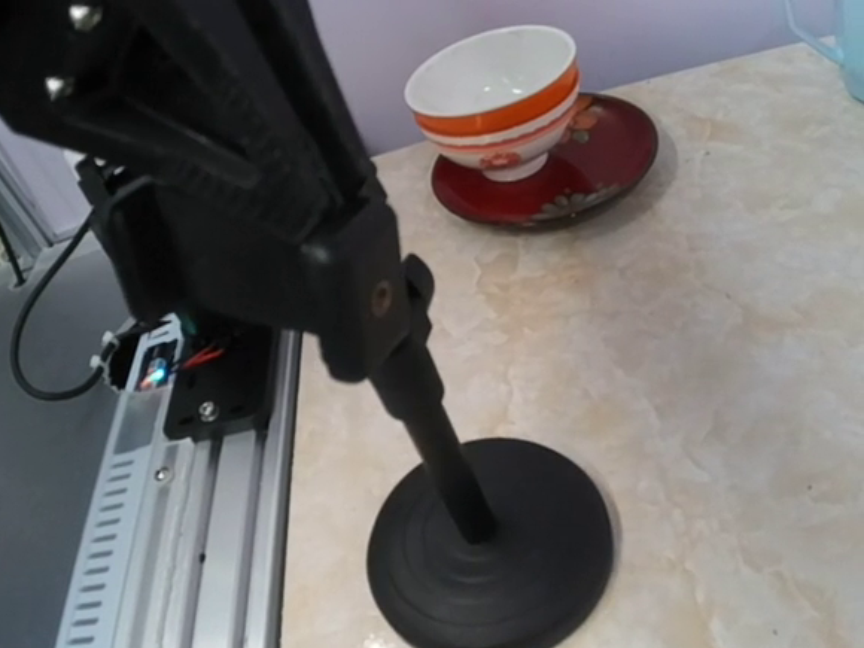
the bowl seen at [505, 66], width
(in mm) Number only.

104

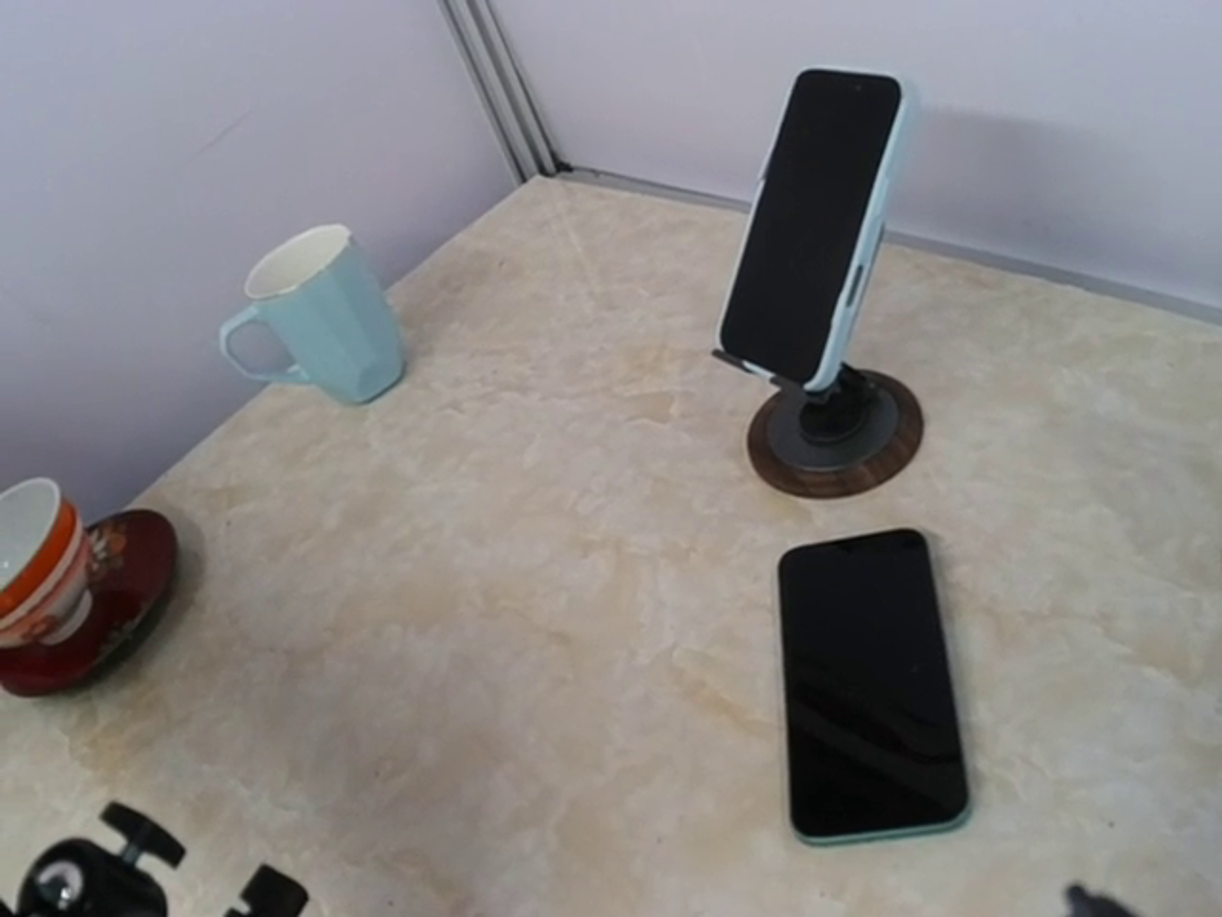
the phone seen at [871, 721], width
(in mm) Number only.

70

